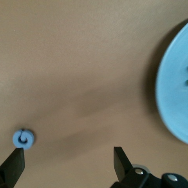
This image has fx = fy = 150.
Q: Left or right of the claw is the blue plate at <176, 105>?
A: right
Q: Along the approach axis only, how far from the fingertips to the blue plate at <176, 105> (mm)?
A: 56 millimeters
